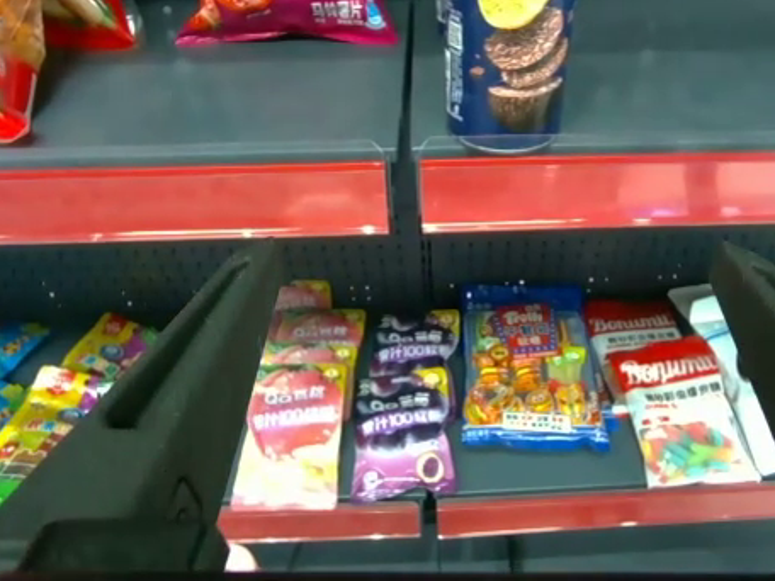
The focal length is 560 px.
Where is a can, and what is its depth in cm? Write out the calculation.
Location: (510, 11)
Edges: (446, 61), (565, 61)
Apparent size = 565 - 446 = 119 px
Real size ≈ 5.9 cm
Depth = focal length · real size / apparent size = 560 · 5.9 / 119 = 27.8 cm
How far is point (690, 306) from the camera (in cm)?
70.3
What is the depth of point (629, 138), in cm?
30.5
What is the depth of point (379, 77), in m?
0.378
